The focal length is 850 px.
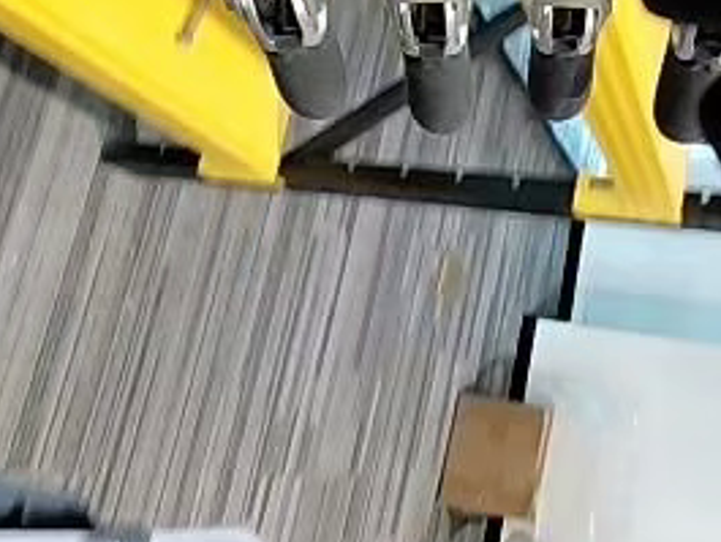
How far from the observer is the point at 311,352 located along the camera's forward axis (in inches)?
44.78

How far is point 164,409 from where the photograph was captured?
0.938m

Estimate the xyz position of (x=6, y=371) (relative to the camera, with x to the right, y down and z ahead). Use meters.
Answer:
(-0.304, 0.090, 0.798)

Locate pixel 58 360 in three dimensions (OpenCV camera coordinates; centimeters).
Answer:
(-27.4, 8.4, 83.6)

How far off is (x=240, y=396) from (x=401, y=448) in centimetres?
40.5

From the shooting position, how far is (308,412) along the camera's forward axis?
114.1cm

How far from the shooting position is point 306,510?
3.795 feet

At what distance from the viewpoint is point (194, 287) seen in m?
0.964

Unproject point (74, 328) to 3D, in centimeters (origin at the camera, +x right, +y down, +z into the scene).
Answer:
(-26.4, 5.5, 85.0)

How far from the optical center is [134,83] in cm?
70.8

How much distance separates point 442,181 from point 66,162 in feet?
1.202

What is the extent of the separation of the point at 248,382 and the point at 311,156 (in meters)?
0.369

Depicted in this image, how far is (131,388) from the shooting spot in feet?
2.964

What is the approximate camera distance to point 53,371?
0.835 meters

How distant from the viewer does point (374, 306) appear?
1.261 meters
